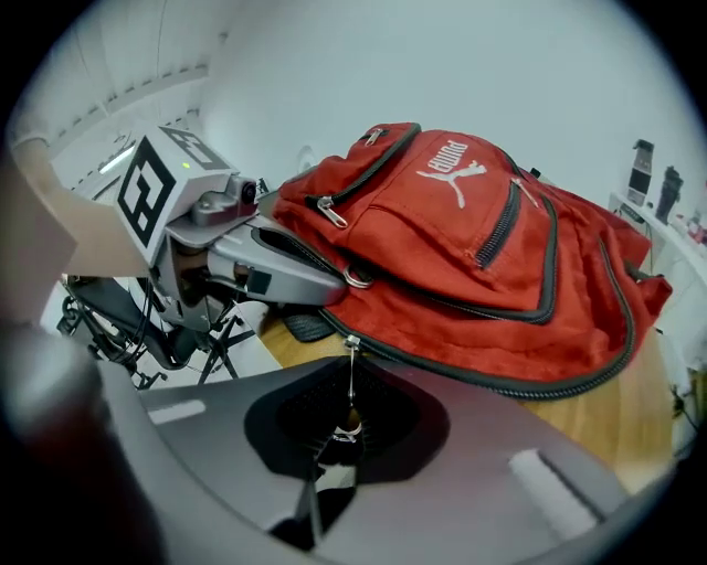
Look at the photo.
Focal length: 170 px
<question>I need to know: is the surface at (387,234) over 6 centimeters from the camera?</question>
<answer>yes</answer>
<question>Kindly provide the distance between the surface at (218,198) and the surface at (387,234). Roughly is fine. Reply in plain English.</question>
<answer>Roughly 13 centimeters in a straight line.</answer>
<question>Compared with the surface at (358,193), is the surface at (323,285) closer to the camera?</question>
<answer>yes</answer>
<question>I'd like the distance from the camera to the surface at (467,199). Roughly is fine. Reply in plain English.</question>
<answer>11 centimeters or so.</answer>
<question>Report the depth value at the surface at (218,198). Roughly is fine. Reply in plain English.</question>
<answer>It's about 10 centimeters away.</answer>
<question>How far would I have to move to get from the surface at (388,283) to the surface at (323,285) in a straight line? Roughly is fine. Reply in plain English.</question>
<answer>About 5 centimeters, straight-line.</answer>
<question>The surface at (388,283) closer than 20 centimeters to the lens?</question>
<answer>yes</answer>
